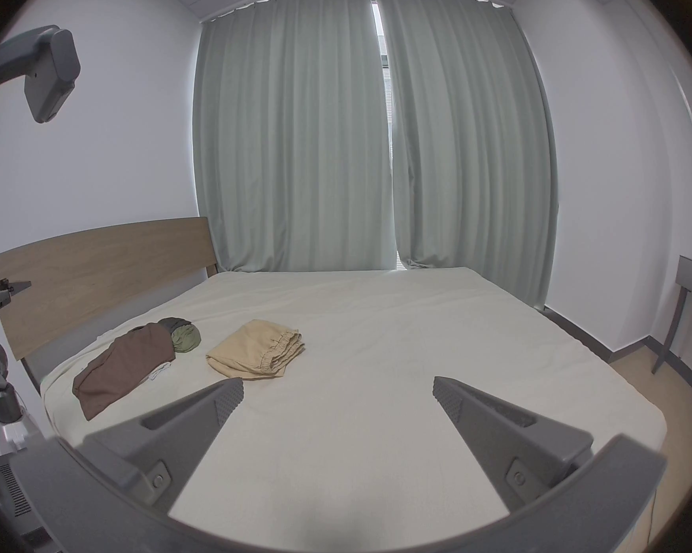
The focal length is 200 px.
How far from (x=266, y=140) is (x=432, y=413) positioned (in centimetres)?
170.4

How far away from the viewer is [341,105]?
1.150 m

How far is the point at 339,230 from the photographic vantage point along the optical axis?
1.435 meters

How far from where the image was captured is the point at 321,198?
1350 millimetres

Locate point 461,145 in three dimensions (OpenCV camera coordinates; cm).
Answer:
(80.0, -89.8, 116.1)

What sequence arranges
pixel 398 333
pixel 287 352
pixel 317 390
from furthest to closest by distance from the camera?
pixel 398 333 → pixel 287 352 → pixel 317 390

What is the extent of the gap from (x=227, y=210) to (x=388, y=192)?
1.217 metres

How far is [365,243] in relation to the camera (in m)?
1.456

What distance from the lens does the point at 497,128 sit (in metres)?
1.054

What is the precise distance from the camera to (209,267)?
1467 mm

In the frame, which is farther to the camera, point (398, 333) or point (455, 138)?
point (455, 138)

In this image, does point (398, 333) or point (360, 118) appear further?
point (360, 118)

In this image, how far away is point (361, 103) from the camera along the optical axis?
1.135 meters

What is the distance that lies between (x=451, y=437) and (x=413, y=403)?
107 mm

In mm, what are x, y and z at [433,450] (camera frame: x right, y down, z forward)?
(157, 303, 276)

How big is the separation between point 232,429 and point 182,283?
126.8 cm

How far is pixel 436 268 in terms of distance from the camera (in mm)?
1433

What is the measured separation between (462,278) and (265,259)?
4.551ft

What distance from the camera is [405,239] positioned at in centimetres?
140.5

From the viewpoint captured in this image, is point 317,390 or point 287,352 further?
point 287,352

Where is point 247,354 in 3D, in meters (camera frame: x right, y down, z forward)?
(-0.261, 0.210, 0.492)

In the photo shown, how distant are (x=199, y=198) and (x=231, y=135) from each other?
21.78 inches

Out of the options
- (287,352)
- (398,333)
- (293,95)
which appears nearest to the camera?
(287,352)
